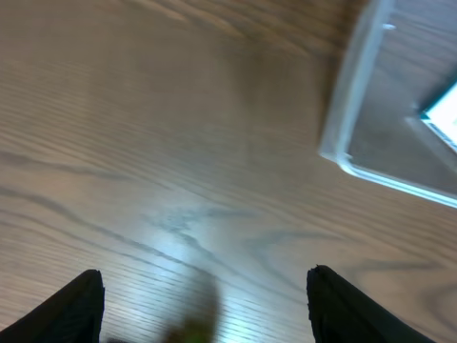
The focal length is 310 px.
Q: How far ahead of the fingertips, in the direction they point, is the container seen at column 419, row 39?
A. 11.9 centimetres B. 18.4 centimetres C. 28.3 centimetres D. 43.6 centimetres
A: C. 28.3 centimetres
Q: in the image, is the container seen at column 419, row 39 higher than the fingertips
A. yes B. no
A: A. yes
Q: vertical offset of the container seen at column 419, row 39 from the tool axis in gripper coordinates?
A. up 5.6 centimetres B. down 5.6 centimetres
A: A. up 5.6 centimetres
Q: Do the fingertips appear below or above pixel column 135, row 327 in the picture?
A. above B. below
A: A. above
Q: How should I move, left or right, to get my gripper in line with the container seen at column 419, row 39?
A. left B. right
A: B. right
